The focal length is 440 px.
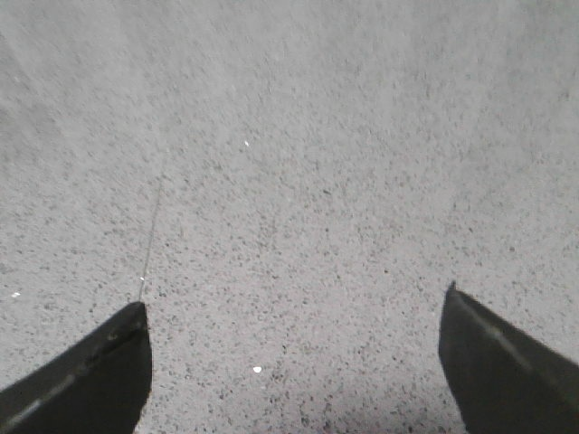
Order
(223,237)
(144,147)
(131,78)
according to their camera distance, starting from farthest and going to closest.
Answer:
(131,78), (144,147), (223,237)

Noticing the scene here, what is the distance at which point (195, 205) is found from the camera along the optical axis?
1.049 feet

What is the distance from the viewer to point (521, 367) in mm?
79

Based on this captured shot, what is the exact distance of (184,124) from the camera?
37.6 centimetres

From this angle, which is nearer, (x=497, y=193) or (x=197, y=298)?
(x=197, y=298)

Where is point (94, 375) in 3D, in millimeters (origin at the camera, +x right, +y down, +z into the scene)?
(-37, 32, 86)

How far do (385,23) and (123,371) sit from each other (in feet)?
1.472

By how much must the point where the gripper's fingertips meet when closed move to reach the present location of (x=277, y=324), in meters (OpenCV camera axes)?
(-0.009, 0.037, 0.146)

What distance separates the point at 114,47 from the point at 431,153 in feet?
1.071

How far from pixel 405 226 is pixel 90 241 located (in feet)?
0.700

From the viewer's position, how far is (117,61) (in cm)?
43.7

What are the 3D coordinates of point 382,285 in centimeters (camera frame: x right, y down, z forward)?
(5.9, 4.8, 27.5)

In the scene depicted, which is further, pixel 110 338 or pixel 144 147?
pixel 144 147

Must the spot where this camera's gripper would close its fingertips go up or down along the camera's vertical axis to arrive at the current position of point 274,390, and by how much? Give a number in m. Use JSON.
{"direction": "down", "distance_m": 0.066}

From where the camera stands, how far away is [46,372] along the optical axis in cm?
8.1

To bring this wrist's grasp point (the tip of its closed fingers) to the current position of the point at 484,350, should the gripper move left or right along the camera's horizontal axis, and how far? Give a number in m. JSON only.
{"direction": "right", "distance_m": 0.038}

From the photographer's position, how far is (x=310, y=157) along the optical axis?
346 mm

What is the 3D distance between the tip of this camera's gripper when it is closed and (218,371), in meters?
0.148

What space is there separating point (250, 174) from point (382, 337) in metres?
0.152

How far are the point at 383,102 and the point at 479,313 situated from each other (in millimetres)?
310

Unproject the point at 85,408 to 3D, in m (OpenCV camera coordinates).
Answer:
(-0.037, 0.037, 0.082)

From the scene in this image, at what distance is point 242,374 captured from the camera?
0.245 metres

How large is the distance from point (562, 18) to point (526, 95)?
0.142m

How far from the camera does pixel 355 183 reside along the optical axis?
32.8 cm

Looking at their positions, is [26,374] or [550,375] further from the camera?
[26,374]

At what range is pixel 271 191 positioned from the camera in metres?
0.326

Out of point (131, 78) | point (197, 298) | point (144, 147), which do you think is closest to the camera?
point (197, 298)
